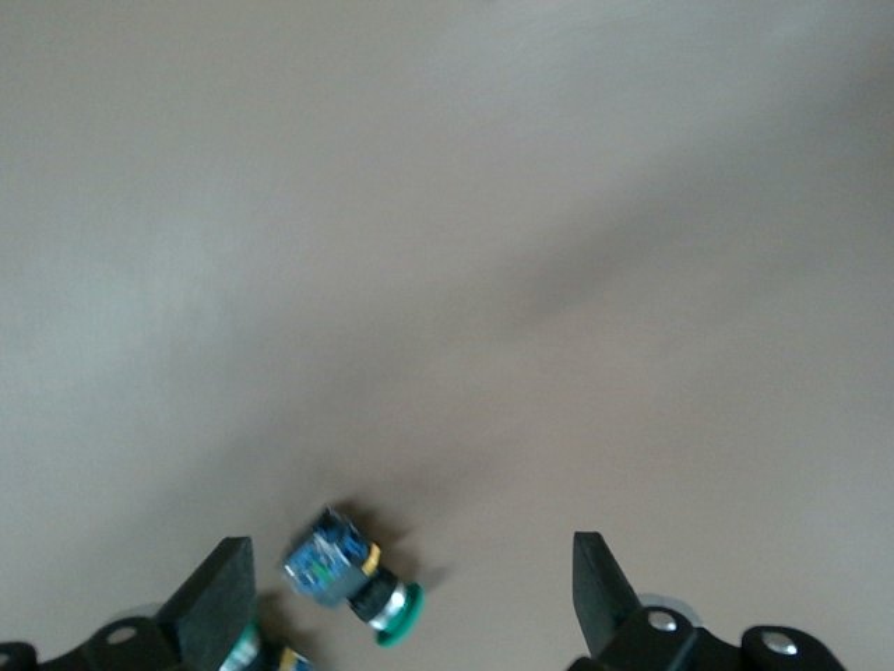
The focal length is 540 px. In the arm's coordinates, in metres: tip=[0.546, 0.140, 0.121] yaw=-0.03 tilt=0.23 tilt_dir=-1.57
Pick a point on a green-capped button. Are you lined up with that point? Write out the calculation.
Green-capped button: pixel (349, 572)
Going straight down, the gripper lands at: (429, 381)
Gap right in the picture ≈ -0.046 m
Gap up in the picture ≈ -0.098 m
Picture right, in the arm's axes = (cos(yaw), sin(yaw)) = (cos(-0.03), sin(-0.03)) = (1.000, -0.030)
Picture up, in the arm's axes = (-sin(yaw), cos(yaw)) = (0.030, 1.000)
Move = gap right × picture right + gap up × picture up = -0.046 × (1.000, -0.030) + (-0.098) × (0.030, 1.000) = (-0.049, -0.097) m
Goal = tip + move = (0.546, 0.140) + (-0.049, -0.097) = (0.497, 0.043) m
Length of the move = √((-0.049)² + (-0.097)²) = 0.109 m
Lined up (within 0.02 m)? 0.109 ≥ 0.02, so no
